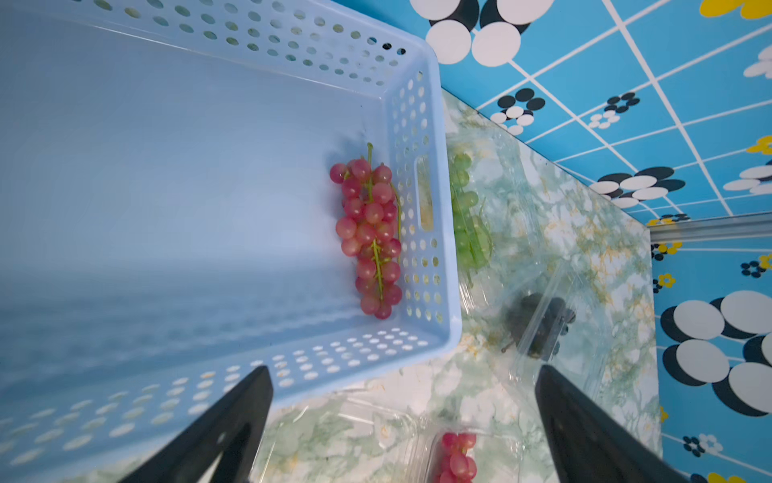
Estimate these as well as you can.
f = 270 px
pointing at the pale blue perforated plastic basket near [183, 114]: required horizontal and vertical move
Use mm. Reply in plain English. I'd say 172 mm to the left and 66 mm up.
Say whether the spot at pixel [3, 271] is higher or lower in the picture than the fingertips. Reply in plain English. The spot at pixel [3, 271] is higher in the picture.
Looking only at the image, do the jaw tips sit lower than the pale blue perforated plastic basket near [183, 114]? Yes.
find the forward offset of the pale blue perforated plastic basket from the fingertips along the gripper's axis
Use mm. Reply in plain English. Around 168 mm to go.
